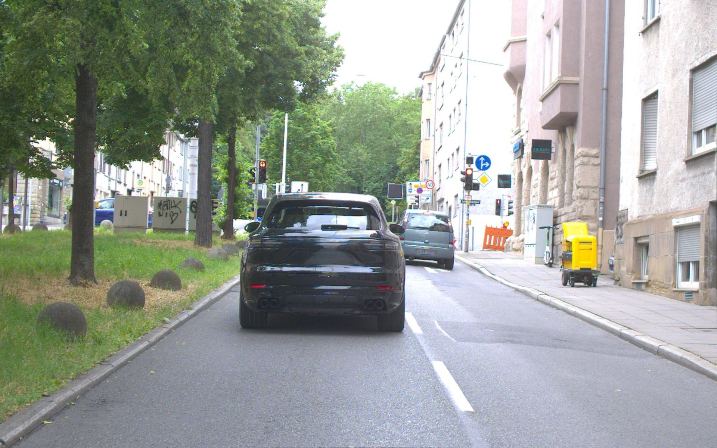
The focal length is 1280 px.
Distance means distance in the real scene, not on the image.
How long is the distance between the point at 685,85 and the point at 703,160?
235 cm

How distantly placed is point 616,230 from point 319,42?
31.3ft

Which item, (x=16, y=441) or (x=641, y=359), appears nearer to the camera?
(x=16, y=441)

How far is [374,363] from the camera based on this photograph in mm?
12304

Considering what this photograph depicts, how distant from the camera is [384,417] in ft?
30.0

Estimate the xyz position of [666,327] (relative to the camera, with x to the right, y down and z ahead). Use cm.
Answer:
(452, 156, 1864)

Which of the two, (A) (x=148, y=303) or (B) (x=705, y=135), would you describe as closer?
(A) (x=148, y=303)

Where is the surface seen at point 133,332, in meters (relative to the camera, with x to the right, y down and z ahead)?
(-2.34, 1.17, 13.41)

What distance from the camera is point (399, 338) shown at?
49.4ft

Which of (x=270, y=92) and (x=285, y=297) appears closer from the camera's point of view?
(x=285, y=297)

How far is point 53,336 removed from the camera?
11982 mm

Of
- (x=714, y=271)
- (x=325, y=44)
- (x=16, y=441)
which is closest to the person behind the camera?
(x=16, y=441)

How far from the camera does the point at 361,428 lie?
874 centimetres

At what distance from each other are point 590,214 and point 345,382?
24680 mm

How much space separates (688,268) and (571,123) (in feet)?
44.4

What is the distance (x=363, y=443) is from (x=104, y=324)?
564 cm

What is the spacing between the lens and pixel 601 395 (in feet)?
37.0

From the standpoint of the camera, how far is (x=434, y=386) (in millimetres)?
10888

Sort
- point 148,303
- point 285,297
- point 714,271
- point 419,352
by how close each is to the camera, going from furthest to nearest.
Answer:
point 714,271
point 148,303
point 285,297
point 419,352

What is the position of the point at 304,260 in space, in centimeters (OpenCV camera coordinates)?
(-59, 46, 1453)

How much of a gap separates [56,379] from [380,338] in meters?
5.65

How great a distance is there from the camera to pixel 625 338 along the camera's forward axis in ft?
58.8

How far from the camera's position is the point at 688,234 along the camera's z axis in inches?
955
